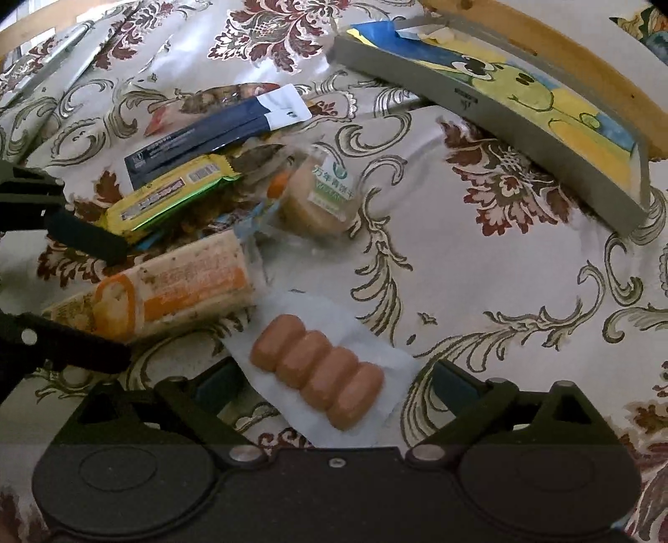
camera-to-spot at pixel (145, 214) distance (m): 0.174
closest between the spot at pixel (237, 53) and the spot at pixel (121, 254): spot at pixel (121, 254)
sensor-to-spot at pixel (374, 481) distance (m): 0.048
